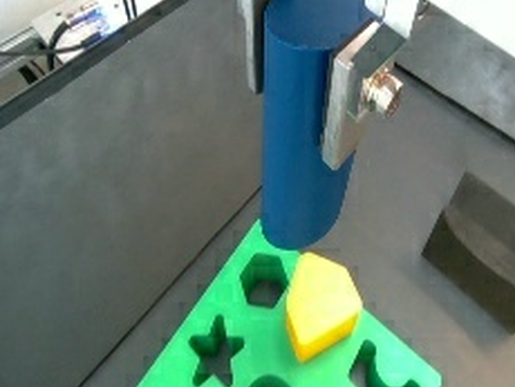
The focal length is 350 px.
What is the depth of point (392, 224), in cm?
47.6
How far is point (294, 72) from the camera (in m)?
0.125
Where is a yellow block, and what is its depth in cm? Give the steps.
Position in the image: (323, 300)
Edge pixels: (287, 316), (353, 283)
Size in the image = sqrt((353 - 287)**2 + (316 - 283)**2) = 74 px
Physical size ~ 6.6 cm
Depth = focal length * physical size / size in the image = 350 * 6.6 / 74 = 31.2 cm
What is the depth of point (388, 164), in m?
0.527
